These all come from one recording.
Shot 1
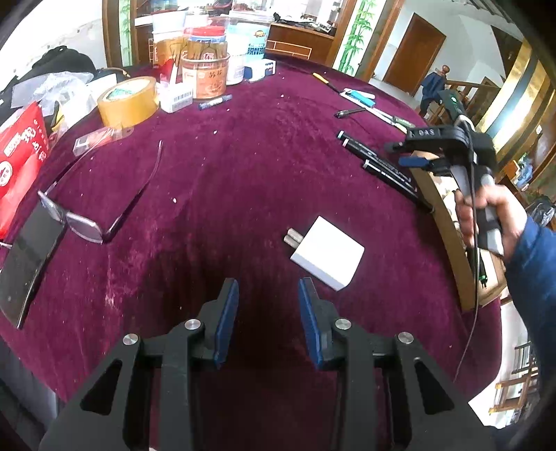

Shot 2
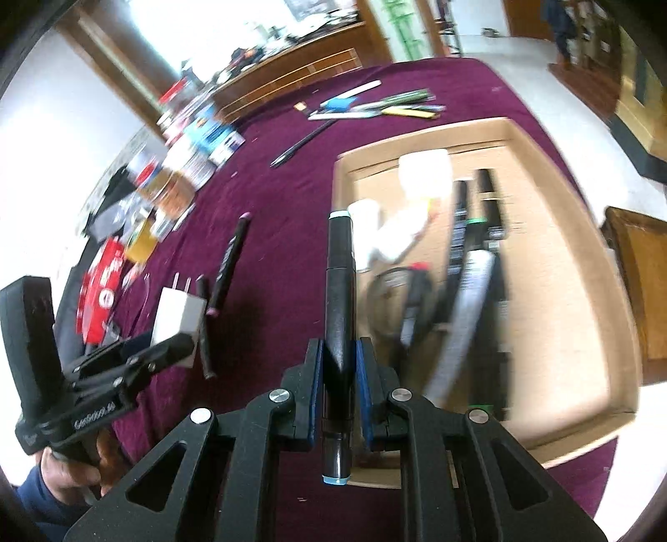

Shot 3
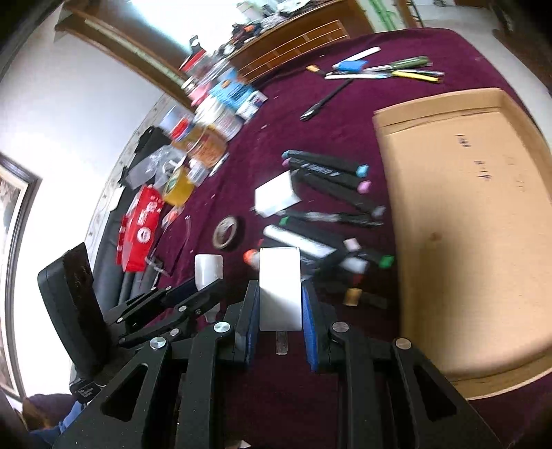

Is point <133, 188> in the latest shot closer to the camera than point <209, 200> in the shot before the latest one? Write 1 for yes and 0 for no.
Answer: 0
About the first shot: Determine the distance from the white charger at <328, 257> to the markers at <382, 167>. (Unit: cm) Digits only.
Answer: 20.8
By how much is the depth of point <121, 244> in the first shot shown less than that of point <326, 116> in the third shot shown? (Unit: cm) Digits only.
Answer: 15.1
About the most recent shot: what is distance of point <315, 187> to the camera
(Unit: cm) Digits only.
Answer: 27.1
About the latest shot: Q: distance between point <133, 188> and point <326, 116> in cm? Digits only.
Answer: 132.6
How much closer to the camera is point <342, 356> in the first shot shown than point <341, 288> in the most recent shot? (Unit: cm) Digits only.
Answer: 13.3
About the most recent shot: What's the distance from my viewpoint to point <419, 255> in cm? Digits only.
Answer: 16.8
